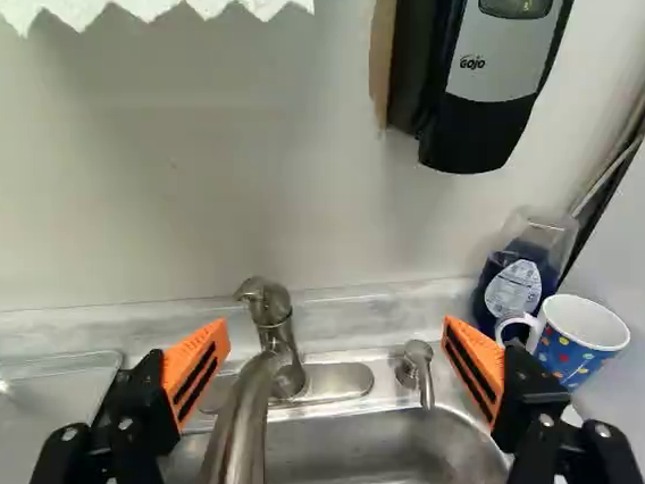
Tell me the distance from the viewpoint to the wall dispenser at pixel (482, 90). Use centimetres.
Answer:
21.3
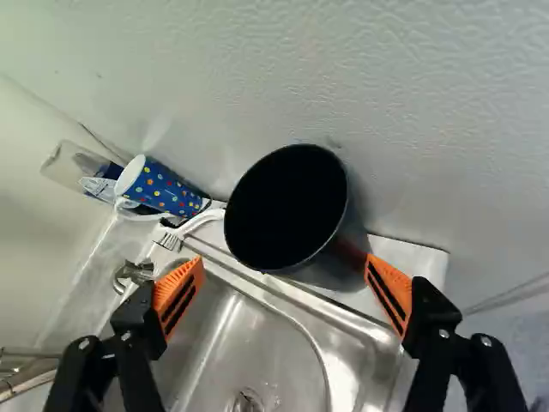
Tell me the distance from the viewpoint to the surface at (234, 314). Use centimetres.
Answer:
52.4
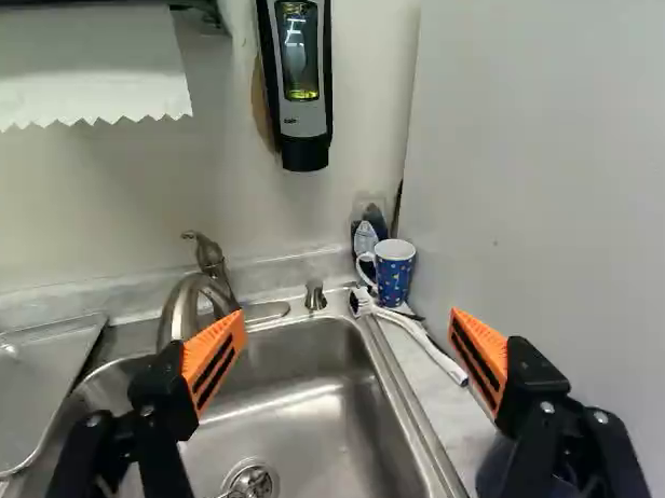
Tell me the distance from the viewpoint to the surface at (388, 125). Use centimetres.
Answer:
55.3
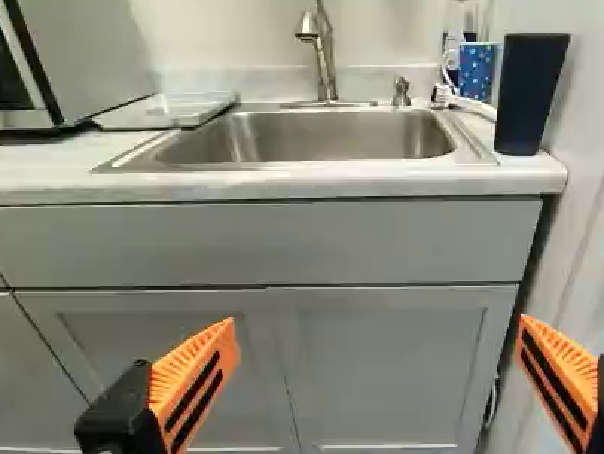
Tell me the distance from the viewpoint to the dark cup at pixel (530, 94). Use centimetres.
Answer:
46.9
